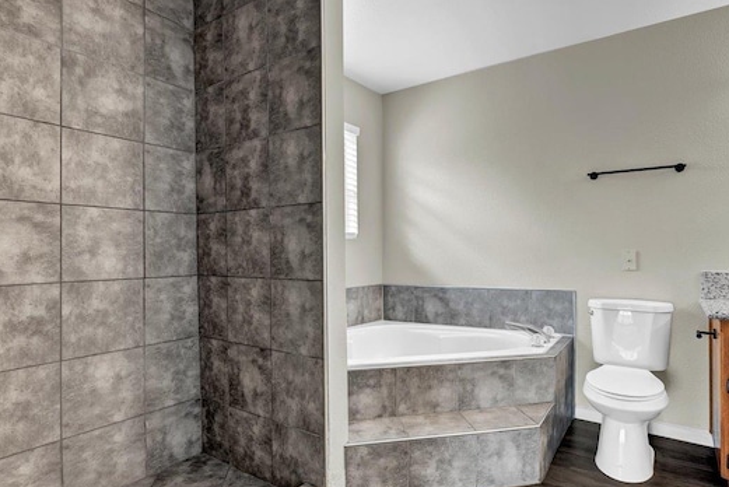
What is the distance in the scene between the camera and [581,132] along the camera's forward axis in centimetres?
280

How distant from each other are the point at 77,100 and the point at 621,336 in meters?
2.95

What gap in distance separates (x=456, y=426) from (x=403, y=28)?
7.53ft

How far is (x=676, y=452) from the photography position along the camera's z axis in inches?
89.6

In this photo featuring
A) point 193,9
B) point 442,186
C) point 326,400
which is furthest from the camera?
point 442,186

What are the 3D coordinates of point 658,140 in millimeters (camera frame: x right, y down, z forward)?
(1773, -619, 2510)

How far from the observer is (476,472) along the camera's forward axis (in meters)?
2.00

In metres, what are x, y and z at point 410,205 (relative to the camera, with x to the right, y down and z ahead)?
(0.39, -0.32, 3.59)

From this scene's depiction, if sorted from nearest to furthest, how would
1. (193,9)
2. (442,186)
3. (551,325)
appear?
(193,9)
(551,325)
(442,186)

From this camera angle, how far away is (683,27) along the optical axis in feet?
8.01

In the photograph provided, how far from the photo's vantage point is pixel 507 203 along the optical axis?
311 cm

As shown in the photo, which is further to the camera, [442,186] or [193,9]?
[442,186]

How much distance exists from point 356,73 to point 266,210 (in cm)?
179

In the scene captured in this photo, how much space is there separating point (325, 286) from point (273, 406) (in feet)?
2.10

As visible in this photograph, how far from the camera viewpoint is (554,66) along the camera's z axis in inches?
114

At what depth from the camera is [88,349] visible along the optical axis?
1.93 m

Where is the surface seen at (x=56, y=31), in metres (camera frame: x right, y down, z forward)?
(-1.22, -0.85, 1.87)

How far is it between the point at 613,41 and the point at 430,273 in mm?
2008

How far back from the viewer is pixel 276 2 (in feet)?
6.57

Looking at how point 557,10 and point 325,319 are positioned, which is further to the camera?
point 557,10

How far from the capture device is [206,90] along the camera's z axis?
2.32 m

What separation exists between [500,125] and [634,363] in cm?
182

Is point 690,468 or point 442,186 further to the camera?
point 442,186
